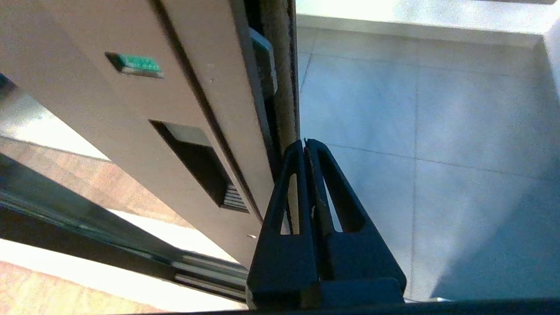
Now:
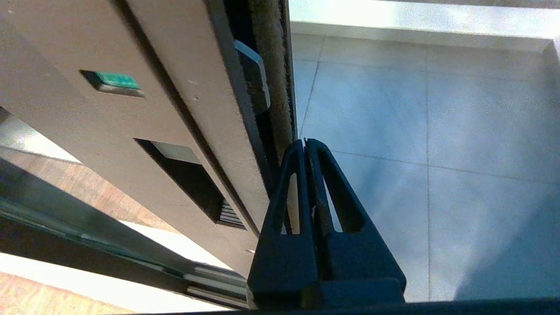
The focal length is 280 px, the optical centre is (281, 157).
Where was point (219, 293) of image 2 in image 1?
[207, 281]
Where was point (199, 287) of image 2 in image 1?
[187, 275]
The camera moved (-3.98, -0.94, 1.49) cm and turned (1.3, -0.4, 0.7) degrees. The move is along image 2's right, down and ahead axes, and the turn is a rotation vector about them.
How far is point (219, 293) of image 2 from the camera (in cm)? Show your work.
In image 1: (207, 281)
Lens distortion: small
Without the rotation = (207, 281) rotated by (-1.3, 0.4, -0.7) degrees = (210, 289)
Shift in x = 210 − 219 = -9 px, too small to triangulate
Estimated depth ≈ 104.8 cm
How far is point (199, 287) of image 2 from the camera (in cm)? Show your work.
In image 1: (187, 275)
Lens distortion: small
Without the rotation = (187, 275) rotated by (-1.3, 0.4, -0.7) degrees = (190, 283)
Shift in x = 190 − 199 = -9 px, too small to triangulate
Estimated depth ≈ 106.4 cm
